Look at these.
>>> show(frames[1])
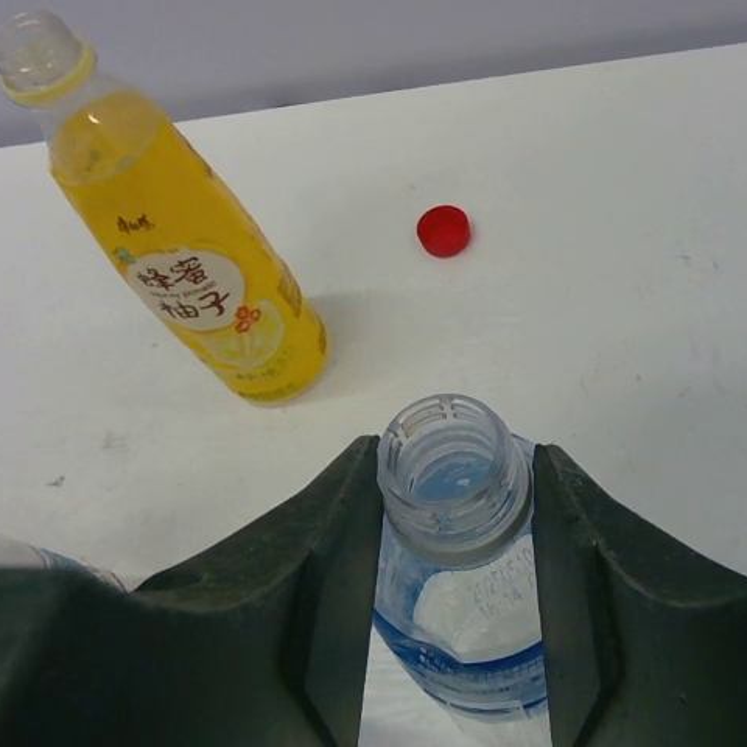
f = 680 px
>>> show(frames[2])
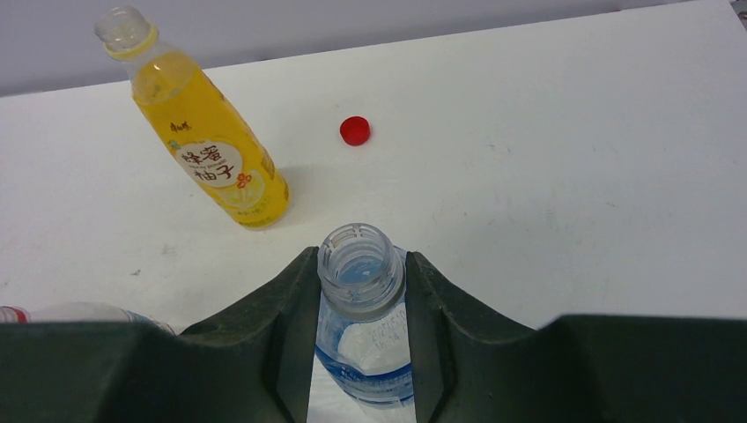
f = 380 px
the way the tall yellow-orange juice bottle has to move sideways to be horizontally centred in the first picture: right.
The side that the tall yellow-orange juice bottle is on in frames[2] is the left.
